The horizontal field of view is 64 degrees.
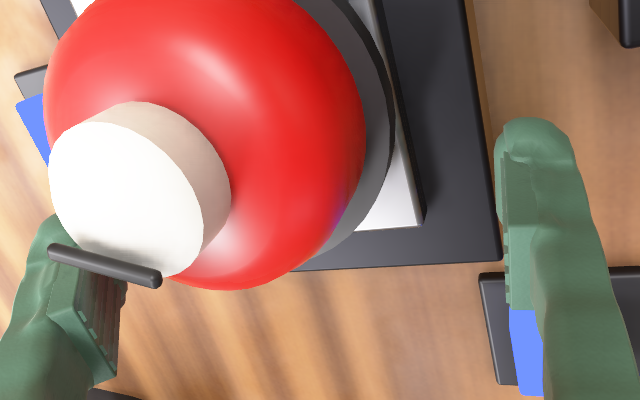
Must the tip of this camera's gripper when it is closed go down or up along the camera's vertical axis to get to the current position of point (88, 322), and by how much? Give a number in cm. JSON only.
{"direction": "down", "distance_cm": 2.3}

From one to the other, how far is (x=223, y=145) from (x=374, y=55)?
1.69 inches

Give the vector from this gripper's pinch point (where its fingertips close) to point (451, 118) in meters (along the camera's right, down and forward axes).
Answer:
(0.042, -0.025, 0.006)

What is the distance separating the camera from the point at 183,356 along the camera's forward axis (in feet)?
0.914

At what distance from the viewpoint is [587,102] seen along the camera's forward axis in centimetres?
15.5

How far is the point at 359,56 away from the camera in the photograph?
11.9 cm

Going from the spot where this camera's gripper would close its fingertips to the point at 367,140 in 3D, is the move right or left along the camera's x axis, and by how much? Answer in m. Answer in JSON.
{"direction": "right", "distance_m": 0.018}

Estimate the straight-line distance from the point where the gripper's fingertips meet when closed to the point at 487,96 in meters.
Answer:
0.074

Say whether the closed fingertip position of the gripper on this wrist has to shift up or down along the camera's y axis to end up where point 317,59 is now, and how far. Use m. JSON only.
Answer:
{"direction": "up", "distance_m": 0.032}

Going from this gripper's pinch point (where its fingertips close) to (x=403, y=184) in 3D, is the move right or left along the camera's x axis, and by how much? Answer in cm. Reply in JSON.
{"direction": "right", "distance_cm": 3.0}

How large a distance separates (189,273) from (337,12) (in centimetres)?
7.2

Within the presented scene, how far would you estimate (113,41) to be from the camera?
10.4 centimetres

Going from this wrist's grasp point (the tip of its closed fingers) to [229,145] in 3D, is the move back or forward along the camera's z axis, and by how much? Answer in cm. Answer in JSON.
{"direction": "back", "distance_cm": 3.1}

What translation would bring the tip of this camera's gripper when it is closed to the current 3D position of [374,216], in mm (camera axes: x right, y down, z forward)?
(22, 2, 19)

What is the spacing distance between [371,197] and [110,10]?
75 millimetres

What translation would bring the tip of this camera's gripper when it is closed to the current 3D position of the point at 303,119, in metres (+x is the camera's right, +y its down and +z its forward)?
(0.003, -0.019, -0.032)

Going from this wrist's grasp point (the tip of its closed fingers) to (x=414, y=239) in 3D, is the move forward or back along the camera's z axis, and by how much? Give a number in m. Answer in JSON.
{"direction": "forward", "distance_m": 0.029}

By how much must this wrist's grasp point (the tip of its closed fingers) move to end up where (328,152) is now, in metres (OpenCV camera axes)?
(0.008, -0.013, -0.028)

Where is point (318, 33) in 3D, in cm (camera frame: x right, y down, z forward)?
(0.0, -3.8, 11.5)

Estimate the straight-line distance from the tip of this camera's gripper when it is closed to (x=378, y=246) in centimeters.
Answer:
4.5
